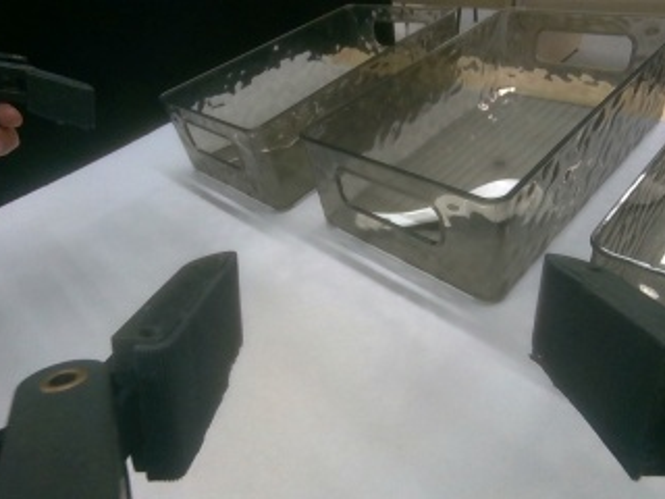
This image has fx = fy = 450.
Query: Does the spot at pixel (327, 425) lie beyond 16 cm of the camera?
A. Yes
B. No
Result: A.
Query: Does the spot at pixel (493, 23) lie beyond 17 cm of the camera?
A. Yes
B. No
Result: A.
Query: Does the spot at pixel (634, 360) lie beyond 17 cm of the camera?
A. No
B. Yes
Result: A.
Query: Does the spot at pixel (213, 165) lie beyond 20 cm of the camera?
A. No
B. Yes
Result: B.
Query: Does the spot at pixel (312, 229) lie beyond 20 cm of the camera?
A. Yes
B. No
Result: A.
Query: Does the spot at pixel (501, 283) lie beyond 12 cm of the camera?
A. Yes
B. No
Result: A.
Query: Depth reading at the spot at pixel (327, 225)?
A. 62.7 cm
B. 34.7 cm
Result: B.
